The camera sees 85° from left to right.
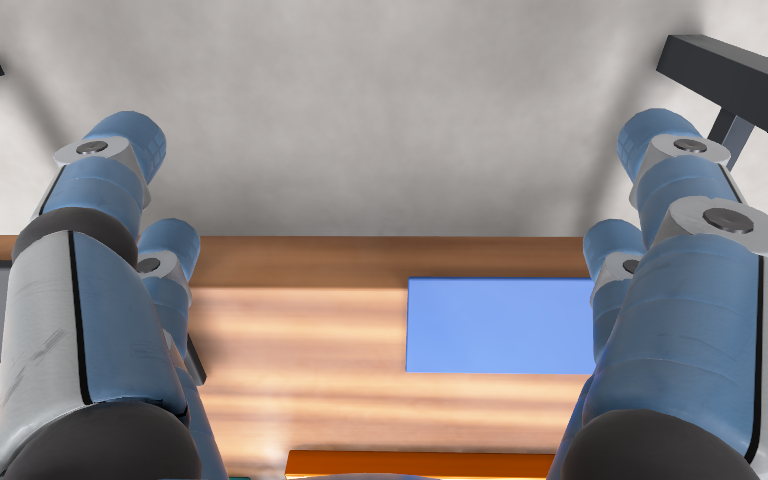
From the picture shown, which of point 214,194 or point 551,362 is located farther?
point 214,194

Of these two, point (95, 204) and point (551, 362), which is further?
point (551, 362)

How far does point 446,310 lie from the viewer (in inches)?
9.21

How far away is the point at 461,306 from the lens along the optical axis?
23.2cm

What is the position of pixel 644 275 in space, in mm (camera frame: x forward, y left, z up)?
(68, -42, -6)

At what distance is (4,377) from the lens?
0.167 feet

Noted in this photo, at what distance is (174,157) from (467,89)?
28.39 inches

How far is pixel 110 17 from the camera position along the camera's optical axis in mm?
860

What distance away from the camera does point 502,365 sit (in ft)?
0.86

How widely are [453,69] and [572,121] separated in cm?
30.4

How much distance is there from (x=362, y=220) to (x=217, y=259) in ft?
2.94

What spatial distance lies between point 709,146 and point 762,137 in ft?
3.98

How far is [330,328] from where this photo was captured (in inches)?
9.81

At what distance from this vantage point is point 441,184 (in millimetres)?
1073

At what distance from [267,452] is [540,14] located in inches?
35.15

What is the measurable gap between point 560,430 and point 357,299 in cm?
19.4

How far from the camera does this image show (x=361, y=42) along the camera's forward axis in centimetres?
87.8

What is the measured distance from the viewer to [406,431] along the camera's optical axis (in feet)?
1.03

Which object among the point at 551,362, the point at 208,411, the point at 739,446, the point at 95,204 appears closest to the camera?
the point at 739,446

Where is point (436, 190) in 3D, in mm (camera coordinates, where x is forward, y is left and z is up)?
(1083, -134, 127)

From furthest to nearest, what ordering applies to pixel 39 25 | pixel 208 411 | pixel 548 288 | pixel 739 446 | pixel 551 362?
pixel 39 25, pixel 208 411, pixel 551 362, pixel 548 288, pixel 739 446

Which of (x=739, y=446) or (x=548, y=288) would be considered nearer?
(x=739, y=446)

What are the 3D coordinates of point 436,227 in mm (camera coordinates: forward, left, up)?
(1152, -143, 34)
